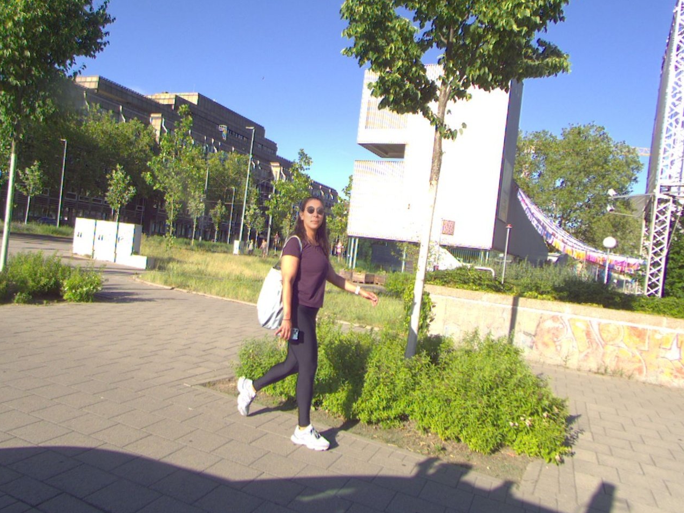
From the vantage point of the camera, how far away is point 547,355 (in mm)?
8462

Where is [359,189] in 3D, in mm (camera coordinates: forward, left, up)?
(36039, -1112, 4360)

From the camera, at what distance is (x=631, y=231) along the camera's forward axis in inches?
2825

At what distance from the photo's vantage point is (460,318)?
29.7 feet

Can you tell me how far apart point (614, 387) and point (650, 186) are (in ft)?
36.5

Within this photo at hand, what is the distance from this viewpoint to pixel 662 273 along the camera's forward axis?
1487 cm

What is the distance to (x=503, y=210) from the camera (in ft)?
112

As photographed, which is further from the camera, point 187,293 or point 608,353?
point 187,293

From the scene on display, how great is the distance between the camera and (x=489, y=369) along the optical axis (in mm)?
5562

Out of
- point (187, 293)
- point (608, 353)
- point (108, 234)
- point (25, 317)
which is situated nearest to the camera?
point (25, 317)

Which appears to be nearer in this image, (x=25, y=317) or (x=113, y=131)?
(x=25, y=317)

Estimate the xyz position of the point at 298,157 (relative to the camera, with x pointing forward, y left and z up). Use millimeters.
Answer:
(37669, 3183, 6754)

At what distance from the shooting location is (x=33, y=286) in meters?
8.05

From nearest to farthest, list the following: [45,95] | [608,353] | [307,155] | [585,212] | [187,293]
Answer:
1. [608,353]
2. [45,95]
3. [187,293]
4. [307,155]
5. [585,212]

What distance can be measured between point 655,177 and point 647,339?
8.91 m

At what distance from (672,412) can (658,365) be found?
5.66 feet

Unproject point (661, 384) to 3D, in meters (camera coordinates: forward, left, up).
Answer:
(7.84, -4.45, -1.74)

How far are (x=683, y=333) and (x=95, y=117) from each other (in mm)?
74486

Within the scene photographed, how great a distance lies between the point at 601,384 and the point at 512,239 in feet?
106

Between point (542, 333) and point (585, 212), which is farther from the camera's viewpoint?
point (585, 212)

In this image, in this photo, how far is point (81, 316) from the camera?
24.5 ft

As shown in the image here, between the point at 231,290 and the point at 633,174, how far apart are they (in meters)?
70.3

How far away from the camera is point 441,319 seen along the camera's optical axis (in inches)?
362
